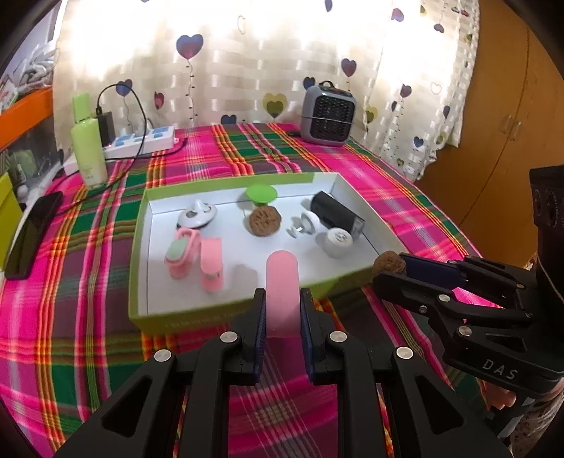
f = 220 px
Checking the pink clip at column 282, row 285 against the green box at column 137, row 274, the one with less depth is the pink clip.
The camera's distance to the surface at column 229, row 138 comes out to 0.40 meters.
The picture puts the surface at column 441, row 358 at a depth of 0.14 meters.
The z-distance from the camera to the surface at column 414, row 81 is 0.57 meters.
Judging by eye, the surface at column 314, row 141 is 0.43 meters from the camera.
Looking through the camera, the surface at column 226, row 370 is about 0.06 meters away.
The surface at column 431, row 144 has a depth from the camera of 0.71 meters.
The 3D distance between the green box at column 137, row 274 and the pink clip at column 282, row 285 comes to 0.11 meters.
